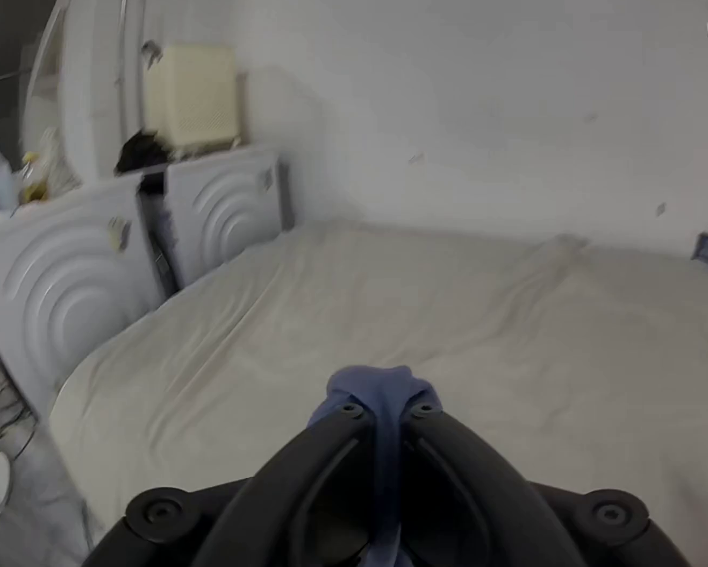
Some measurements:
(1) Please tell me the depth of the spot at pixel (567, 207) as seen from the camera. Answer in centimeters. Format: JSON
Solution: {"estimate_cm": 89.8}
(2) Give the depth of the spot at pixel (293, 315) relative to the camera. Answer in centimeters. Format: JSON
Solution: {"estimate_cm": 64.7}
(3) What depth does the camera see the spot at pixel (512, 312) at? Answer in centimeters. Format: JSON
Solution: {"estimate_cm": 57.6}
(4) Tell me if the spot at pixel (608, 337) is farther away than the spot at pixel (277, 295). Format: JSON
Solution: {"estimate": false}
(5) Determine the distance from the spot at pixel (608, 337) to the spot at pixel (180, 288). Answer in centimeters. Format: JSON
Solution: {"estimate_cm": 121.6}
(6) How far off is the spot at pixel (632, 207) from whoever took this picture? Answer in centimeters. Format: JSON
Solution: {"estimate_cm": 76.8}
(7) I want to know how far the spot at pixel (512, 312) is from the spot at pixel (632, 207). Answer in centimeters. Format: JSON
Solution: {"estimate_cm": 76.8}
